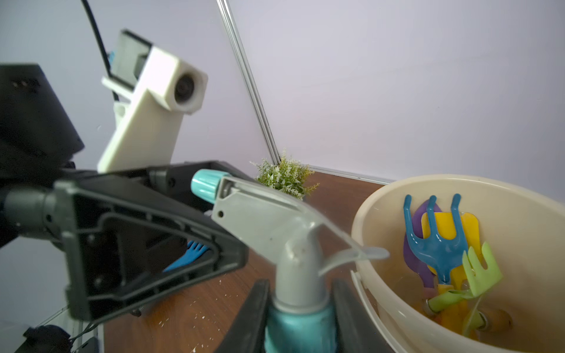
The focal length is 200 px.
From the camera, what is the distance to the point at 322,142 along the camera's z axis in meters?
0.69

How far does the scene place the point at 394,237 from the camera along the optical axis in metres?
0.31

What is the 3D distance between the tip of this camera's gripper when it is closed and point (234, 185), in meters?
0.06

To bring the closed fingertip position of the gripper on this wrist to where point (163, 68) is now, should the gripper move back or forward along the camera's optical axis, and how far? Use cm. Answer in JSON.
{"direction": "forward", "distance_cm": 3.1}

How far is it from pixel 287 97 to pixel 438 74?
0.43 m

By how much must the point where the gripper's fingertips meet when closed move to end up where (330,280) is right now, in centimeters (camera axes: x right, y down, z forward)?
(8.1, 15.3, 32.1)

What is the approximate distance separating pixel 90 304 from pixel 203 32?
0.76m

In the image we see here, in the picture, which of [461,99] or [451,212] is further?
[461,99]

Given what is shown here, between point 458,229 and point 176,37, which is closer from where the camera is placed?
point 458,229

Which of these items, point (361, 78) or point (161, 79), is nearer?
point (161, 79)

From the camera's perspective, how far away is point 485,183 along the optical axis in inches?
9.70

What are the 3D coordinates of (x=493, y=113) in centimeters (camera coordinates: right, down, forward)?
(39.3, -11.5, 38.3)

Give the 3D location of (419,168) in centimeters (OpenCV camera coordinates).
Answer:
(33.7, -2.2, 52.3)

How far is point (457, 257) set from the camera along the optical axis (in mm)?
262

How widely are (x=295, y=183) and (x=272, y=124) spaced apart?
44.9 centimetres

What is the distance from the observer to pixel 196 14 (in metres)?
0.62

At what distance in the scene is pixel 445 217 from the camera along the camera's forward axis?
280 mm

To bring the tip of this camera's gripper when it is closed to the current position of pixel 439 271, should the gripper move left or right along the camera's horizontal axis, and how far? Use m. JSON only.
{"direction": "right", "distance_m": 0.198}

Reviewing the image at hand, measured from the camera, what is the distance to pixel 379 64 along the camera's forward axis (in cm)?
46.6

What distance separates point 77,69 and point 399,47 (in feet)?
2.45

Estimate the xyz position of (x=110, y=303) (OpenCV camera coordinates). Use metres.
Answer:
(-0.101, 0.066, 0.109)

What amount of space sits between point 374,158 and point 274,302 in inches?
23.05

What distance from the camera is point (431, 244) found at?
0.28 m

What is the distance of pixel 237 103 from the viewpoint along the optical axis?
76.6 centimetres

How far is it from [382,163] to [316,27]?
0.39m

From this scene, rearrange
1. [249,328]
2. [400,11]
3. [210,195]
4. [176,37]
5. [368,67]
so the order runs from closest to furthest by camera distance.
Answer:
1. [249,328]
2. [210,195]
3. [400,11]
4. [368,67]
5. [176,37]

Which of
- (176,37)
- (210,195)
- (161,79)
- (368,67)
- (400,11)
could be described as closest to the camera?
(210,195)
